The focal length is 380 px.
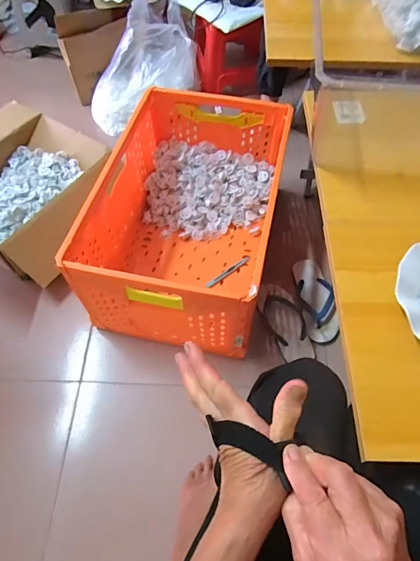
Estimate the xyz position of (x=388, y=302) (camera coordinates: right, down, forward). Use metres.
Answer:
(0.205, 0.025, 0.434)

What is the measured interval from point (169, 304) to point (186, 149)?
59.4cm

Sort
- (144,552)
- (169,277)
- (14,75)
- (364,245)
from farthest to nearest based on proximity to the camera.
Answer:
(14,75) → (169,277) → (144,552) → (364,245)

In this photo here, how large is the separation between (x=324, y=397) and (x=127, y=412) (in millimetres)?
517

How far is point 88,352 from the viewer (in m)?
0.964

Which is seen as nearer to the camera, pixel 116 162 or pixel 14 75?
pixel 116 162

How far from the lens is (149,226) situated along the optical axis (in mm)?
1134

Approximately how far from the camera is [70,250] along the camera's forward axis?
76.5 centimetres

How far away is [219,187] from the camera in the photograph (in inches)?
44.25

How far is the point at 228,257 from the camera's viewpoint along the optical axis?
108.5 centimetres

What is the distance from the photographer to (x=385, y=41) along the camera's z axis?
784 millimetres

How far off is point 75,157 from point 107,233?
369 millimetres

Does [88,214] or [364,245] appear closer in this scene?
[364,245]

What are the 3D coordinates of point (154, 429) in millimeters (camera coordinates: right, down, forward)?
(-127, 340, 862)

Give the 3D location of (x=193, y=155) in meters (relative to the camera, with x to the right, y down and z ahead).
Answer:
(-0.048, -0.377, 1.140)

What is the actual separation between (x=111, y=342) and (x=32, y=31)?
142.4 cm

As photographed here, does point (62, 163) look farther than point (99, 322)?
Yes

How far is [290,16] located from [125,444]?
108.5cm

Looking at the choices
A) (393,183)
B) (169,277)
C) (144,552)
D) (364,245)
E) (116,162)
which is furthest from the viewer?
(169,277)

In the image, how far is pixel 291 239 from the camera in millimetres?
1138

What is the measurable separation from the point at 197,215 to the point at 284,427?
85.9cm

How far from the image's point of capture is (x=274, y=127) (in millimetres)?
1050

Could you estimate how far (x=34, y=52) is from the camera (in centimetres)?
161.3
